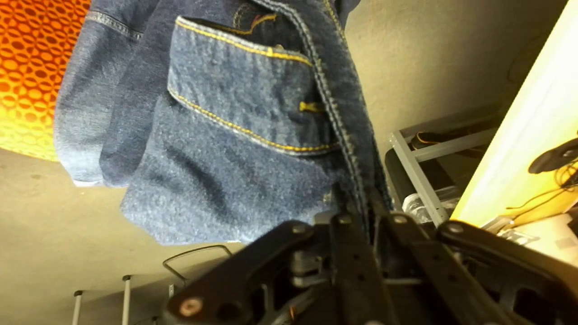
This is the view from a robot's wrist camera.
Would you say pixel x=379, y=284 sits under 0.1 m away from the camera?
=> yes
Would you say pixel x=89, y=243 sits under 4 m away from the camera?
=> yes
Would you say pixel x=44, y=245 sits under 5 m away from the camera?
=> yes
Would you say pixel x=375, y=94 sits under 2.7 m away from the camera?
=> yes
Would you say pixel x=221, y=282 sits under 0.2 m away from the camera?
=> yes
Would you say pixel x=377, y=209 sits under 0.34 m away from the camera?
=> yes
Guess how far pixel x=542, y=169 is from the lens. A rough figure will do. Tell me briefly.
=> The range from the camera to pixel x=542, y=169 is 1.2 m.
